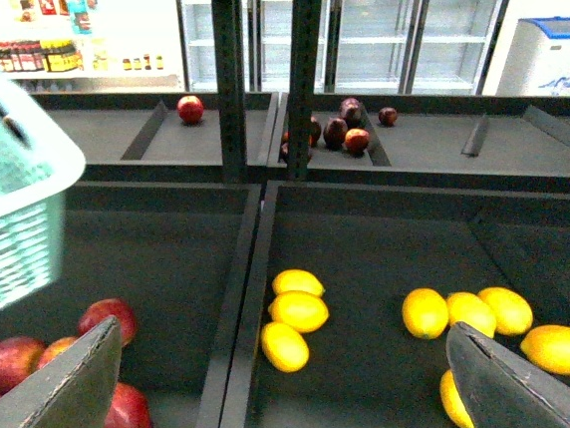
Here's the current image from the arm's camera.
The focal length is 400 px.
Vertical direction in the photo, the basket at pixel <6, 164> to the lemon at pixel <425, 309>: down.
Which way the basket at pixel <6, 164> moves to reach the lemon, left or right in the image: right.
